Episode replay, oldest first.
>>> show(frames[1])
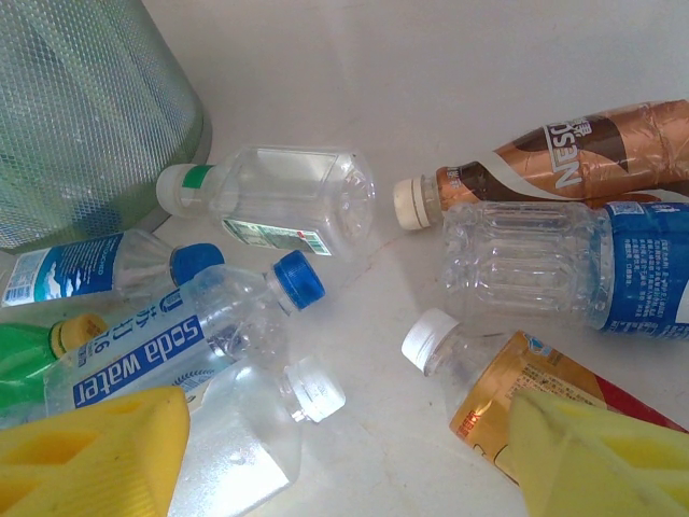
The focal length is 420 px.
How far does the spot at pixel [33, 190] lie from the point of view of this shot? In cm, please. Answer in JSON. {"answer_cm": 26.9}
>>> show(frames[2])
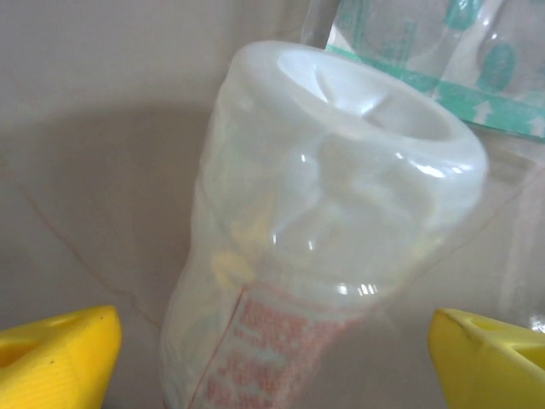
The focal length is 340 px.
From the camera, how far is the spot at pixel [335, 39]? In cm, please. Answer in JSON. {"answer_cm": 9.3}
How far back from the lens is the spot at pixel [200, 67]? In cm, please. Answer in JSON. {"answer_cm": 10.8}
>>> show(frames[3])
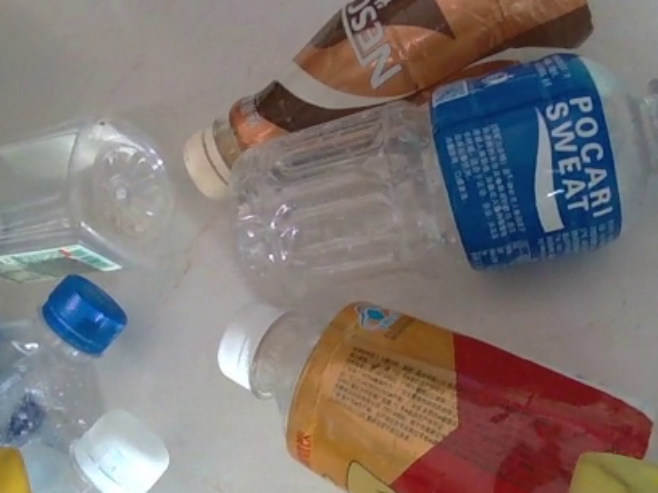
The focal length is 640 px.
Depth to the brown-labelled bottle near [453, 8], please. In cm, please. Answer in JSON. {"answer_cm": 21.7}
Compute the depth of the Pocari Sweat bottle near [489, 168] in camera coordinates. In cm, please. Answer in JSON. {"answer_cm": 18.7}
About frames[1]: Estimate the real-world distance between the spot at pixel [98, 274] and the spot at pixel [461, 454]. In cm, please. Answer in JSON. {"answer_cm": 23.3}
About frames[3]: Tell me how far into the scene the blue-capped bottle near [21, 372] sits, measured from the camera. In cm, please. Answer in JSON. {"answer_cm": 24.1}
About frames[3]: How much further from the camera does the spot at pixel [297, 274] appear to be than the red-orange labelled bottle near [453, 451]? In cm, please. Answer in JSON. {"answer_cm": 5.0}
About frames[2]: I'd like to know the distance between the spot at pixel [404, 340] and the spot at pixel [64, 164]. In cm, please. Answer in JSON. {"answer_cm": 16.0}
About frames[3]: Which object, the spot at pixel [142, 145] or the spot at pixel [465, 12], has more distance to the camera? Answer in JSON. {"answer": "spot at pixel [142, 145]"}
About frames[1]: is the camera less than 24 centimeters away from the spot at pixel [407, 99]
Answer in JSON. {"answer": false}
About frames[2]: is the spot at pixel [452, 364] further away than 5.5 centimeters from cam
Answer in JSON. {"answer": true}
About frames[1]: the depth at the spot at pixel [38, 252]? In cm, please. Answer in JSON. {"answer_cm": 28.8}
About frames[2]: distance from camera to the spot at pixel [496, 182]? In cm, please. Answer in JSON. {"answer_cm": 10.1}
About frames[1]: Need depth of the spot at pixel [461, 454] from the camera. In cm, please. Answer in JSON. {"answer_cm": 21.2}
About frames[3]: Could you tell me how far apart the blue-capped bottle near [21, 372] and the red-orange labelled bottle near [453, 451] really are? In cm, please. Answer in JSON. {"answer_cm": 17.2}
